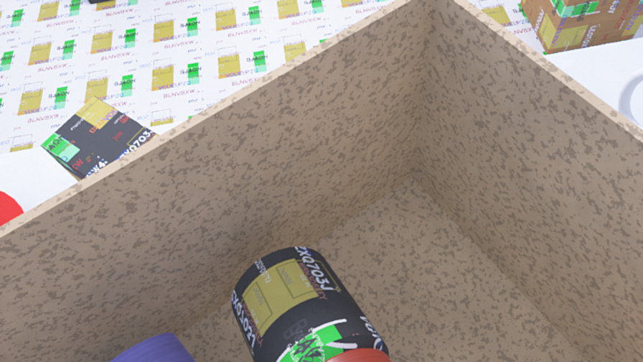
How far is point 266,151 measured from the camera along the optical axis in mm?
301

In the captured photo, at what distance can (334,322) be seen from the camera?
26.4 cm

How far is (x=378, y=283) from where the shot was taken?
0.421m

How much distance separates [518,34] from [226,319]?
132.9 cm

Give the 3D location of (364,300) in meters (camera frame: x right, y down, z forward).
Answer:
(0.037, 0.101, 0.415)

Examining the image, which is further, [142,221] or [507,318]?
[507,318]

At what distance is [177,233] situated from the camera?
308mm

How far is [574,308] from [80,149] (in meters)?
0.419

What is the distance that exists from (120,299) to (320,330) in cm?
14.6

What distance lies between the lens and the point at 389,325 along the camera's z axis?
1.321 ft

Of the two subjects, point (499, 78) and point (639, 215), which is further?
point (499, 78)

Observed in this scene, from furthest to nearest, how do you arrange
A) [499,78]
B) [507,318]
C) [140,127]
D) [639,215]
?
[140,127] > [507,318] > [499,78] > [639,215]

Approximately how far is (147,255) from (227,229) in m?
0.057

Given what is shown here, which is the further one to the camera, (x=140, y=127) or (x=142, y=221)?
(x=140, y=127)

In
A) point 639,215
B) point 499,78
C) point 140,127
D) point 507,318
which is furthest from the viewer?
point 140,127

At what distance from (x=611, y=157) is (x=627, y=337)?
14.2 centimetres

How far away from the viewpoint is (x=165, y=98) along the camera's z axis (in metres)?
1.448

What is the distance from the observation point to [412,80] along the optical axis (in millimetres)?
343

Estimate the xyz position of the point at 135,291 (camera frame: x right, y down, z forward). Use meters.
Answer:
(-0.124, 0.074, 0.328)

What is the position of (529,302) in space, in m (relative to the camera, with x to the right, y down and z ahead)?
(0.169, 0.099, 0.401)

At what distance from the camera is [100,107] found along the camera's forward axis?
45.9 cm

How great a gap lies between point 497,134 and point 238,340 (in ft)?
0.855

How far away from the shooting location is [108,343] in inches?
14.00
